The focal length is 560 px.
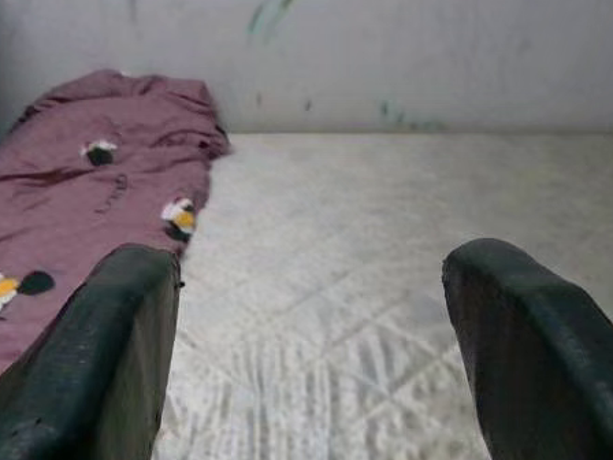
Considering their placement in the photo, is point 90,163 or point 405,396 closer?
point 405,396

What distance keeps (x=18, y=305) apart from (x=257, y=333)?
1.057 ft

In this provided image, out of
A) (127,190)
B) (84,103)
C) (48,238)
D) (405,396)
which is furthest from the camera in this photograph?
(84,103)

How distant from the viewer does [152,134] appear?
113.1cm

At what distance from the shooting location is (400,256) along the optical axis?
0.87 metres

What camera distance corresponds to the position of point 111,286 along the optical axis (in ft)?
0.25

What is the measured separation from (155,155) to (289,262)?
1.347ft

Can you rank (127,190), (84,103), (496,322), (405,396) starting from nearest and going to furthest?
(496,322), (405,396), (127,190), (84,103)

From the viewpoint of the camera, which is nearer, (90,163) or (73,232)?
(73,232)

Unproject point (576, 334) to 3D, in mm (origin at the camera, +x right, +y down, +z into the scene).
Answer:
(32, 13, 69)

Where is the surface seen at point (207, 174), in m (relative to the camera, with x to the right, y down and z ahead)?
(-0.194, -0.108, 1.081)

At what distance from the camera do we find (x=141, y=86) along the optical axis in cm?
123.7

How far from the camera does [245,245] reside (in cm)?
89.2

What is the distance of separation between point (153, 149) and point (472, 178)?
0.63m

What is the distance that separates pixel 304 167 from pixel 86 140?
44.3 cm

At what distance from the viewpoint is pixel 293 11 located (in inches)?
48.55

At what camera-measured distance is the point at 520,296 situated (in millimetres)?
79

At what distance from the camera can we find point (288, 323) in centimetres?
72.4

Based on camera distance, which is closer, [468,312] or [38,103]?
[468,312]

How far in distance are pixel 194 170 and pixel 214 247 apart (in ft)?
0.78

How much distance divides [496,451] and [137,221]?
0.87 meters

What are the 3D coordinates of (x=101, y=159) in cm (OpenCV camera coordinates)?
(-39.5, -13.6, 105.7)

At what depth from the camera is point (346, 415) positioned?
59.5 cm
